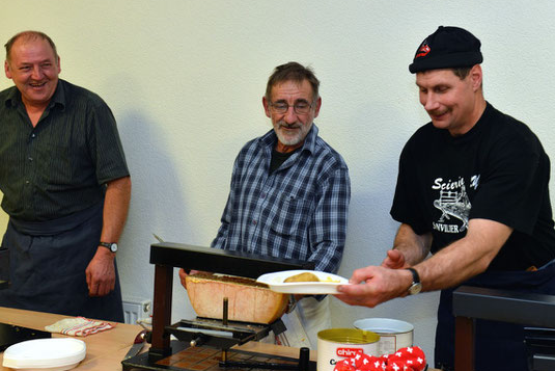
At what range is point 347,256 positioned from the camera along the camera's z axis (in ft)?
10.7

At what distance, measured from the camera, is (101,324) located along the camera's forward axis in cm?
233

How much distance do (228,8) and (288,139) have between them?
1.00 meters

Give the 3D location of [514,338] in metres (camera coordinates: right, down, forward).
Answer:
(0.78, 0.50, 2.17)

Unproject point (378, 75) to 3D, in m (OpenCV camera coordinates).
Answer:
(0.48, -0.52, 3.12)

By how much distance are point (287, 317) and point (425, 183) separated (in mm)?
836

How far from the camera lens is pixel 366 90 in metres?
3.15

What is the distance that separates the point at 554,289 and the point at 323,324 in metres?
1.00

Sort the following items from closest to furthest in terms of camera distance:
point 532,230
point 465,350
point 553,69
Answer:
point 465,350
point 532,230
point 553,69

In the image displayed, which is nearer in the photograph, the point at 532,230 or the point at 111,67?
the point at 532,230

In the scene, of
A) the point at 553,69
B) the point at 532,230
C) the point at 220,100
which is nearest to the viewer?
the point at 532,230

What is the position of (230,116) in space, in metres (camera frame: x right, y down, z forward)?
(-0.25, -0.36, 3.47)

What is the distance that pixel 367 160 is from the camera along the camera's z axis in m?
3.18

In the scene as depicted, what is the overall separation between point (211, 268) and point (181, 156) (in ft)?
5.92

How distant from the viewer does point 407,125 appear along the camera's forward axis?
3079 millimetres

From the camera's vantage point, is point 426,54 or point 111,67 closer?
point 426,54

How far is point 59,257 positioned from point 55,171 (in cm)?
42

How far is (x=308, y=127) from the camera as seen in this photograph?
2825 millimetres

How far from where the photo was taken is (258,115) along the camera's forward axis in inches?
134

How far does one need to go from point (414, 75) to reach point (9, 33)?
8.08 feet

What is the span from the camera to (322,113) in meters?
3.24

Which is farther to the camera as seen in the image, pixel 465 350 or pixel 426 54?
pixel 426 54

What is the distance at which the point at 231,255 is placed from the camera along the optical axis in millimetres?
1869
